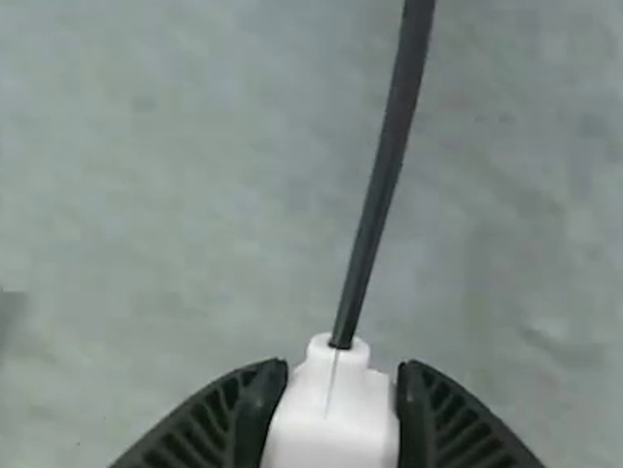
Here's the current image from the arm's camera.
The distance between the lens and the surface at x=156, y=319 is 25.0 cm.
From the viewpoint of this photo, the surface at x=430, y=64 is 23.7 cm away.
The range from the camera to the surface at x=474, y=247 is 23.4 cm.
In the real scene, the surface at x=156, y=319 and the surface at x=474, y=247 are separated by 11.0 cm, point to point.
